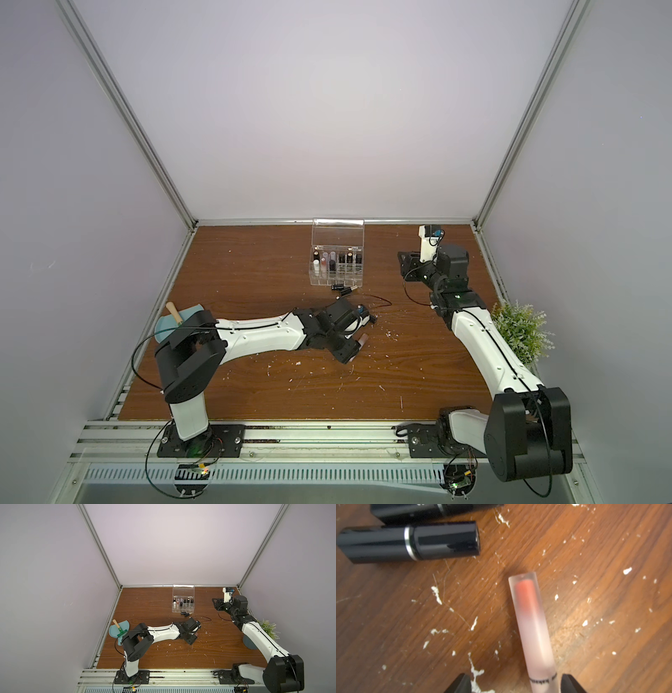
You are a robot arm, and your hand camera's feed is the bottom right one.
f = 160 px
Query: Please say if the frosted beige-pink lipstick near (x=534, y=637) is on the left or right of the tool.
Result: right
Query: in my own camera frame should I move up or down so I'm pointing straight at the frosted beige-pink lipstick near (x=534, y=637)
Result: up
